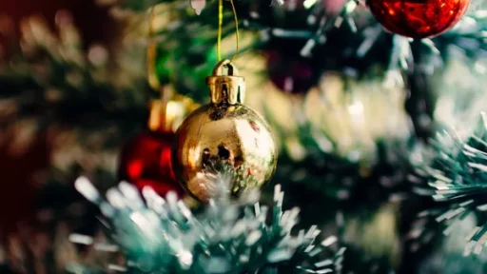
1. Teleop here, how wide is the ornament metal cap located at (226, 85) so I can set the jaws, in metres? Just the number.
0.013
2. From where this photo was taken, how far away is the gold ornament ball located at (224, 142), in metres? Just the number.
0.290
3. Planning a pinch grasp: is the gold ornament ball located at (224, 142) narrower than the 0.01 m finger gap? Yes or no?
No.
